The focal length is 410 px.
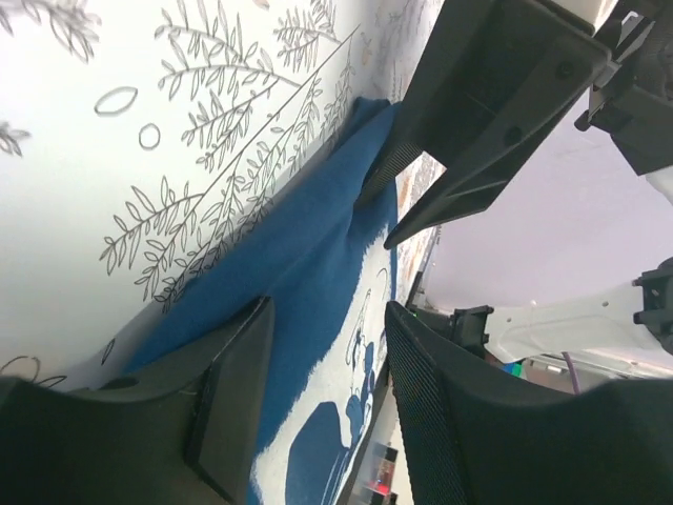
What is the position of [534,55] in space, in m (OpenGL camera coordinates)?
(0.096, 0.094, -0.190)

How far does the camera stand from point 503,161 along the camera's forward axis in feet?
0.727

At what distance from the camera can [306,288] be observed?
0.171m

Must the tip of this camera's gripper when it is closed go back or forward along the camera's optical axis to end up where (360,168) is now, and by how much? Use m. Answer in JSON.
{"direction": "forward", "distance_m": 0.049}

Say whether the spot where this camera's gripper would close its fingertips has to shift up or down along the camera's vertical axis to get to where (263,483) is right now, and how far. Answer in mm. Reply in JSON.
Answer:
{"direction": "down", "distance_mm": 68}

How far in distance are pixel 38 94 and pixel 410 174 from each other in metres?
0.378

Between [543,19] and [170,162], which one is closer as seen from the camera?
[170,162]

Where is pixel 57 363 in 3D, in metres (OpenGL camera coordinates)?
(-0.056, -0.022, -0.084)

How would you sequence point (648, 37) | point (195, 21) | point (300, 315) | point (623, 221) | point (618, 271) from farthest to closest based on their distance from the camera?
point (618, 271) > point (623, 221) > point (648, 37) > point (300, 315) > point (195, 21)

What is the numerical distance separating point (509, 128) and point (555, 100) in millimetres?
22

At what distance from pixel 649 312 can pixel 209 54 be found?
48.3cm

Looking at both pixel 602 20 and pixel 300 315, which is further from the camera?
pixel 602 20

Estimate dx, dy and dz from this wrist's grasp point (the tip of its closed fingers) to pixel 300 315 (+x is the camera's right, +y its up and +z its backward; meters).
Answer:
(-0.010, -0.006, -0.019)

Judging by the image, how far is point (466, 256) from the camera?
2.907ft

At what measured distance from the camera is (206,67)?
10.6 centimetres

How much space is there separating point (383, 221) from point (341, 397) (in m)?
0.106

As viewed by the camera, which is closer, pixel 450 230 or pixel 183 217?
pixel 183 217

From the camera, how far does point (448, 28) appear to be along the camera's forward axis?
0.195 meters

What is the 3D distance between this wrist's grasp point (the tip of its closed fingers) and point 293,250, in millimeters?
24

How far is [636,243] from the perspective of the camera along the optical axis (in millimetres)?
717

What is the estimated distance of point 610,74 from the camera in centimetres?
18.6

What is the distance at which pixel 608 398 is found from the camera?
0.111 ft

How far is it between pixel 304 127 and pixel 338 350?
0.107 meters

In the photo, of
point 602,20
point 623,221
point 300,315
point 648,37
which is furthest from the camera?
point 623,221

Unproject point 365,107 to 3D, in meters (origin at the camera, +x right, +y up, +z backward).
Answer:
(0.020, 0.080, -0.223)

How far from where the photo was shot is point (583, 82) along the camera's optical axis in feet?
0.564

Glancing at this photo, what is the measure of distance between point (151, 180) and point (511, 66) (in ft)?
0.598
